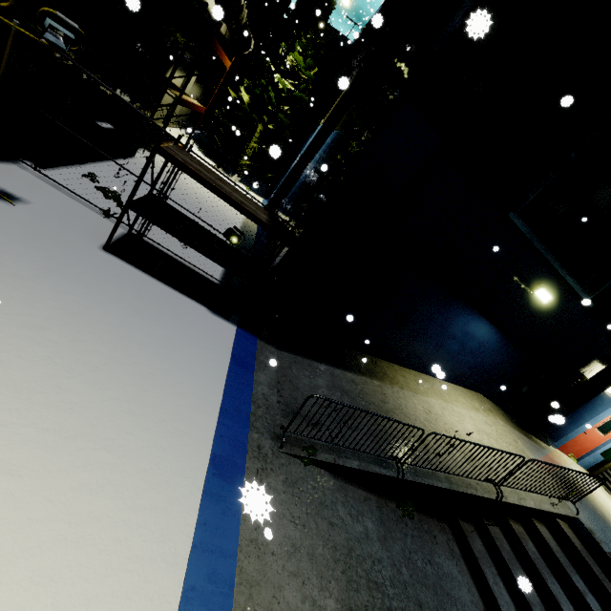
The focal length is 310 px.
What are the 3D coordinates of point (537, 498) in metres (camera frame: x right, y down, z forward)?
(4.71, 3.93, 6.21)

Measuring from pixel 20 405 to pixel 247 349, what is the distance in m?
3.41

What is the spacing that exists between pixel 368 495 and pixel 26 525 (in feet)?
14.5

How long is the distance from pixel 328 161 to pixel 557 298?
25.8 feet

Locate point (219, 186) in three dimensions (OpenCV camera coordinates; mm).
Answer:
(-1485, -2043, 5250)

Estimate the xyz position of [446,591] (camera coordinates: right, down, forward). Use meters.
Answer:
(2.10, 4.26, 4.55)

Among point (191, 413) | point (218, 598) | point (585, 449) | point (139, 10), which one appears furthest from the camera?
point (585, 449)

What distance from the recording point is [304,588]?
3275 millimetres

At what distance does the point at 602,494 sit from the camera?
9.98m

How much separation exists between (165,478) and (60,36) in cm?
577

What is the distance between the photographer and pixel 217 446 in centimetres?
389

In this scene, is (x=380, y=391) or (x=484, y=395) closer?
(x=380, y=391)

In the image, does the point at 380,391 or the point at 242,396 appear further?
the point at 380,391

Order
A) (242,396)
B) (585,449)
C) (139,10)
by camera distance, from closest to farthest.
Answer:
1. (242,396)
2. (139,10)
3. (585,449)

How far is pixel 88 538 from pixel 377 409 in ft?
16.8

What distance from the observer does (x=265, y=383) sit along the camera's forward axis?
549cm

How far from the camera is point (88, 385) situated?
3.44m

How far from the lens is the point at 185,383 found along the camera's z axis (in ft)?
14.2

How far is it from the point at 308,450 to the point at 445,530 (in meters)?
3.34

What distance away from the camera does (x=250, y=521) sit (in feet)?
11.3

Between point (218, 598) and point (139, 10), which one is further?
point (139, 10)

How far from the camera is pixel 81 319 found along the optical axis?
4031mm

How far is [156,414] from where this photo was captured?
3.69 meters
